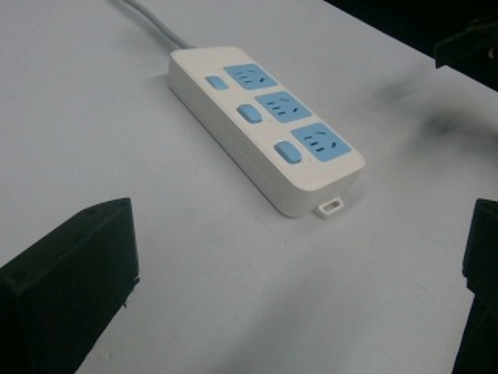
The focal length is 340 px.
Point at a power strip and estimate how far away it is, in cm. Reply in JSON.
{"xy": [294, 158], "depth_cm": 21.3}
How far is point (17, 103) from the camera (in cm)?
22.3
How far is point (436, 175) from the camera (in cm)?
30.5
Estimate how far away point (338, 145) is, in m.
0.240
